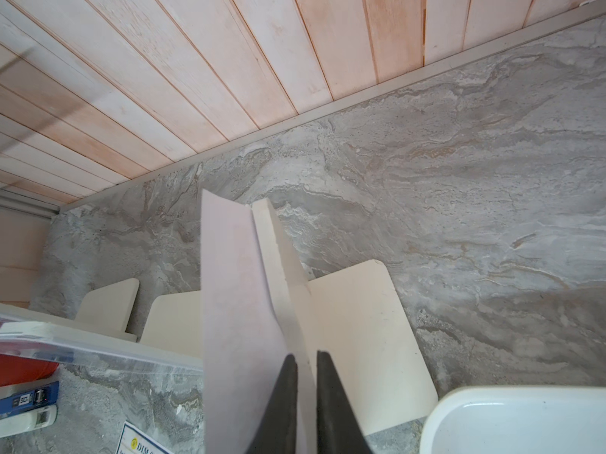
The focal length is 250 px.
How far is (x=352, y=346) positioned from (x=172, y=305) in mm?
295

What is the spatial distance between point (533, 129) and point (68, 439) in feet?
2.62

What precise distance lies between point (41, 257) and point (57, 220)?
9.9 centimetres

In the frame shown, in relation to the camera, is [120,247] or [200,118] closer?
[200,118]

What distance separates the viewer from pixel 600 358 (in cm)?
20.8

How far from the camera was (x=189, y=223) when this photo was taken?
0.45m

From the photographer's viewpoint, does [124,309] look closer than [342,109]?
No

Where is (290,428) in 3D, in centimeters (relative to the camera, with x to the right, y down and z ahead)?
(-0.3, 4.6, 6.3)

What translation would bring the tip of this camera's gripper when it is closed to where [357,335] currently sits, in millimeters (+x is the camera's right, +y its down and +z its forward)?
(53, 63, 188)

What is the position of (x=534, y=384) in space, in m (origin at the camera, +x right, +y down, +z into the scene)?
(0.205, 0.130, 0.220)

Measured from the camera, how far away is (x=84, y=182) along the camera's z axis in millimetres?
607

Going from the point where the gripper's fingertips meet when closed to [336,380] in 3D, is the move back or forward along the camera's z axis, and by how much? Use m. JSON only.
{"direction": "back", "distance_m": 0.021}

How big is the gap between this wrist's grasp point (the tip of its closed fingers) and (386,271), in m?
0.21

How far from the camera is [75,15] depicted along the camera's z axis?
299mm

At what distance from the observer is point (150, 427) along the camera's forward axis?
378 millimetres

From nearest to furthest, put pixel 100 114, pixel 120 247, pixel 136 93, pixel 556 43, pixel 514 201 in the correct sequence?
pixel 514 201, pixel 556 43, pixel 136 93, pixel 100 114, pixel 120 247

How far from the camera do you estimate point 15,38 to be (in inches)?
12.55

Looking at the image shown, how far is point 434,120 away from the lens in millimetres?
316

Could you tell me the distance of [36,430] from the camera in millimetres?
482

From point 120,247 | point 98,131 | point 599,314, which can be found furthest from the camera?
point 120,247

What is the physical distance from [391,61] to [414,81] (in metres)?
0.04

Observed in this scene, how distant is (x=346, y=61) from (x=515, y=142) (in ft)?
0.75

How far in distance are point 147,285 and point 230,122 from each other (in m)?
0.31

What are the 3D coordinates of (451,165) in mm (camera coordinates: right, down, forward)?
(175, -68, 294)

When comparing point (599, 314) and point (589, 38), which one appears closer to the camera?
point (599, 314)

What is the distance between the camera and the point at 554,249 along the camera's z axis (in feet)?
0.78

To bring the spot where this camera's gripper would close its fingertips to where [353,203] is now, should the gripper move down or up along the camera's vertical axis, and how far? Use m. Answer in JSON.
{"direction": "up", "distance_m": 0.079}
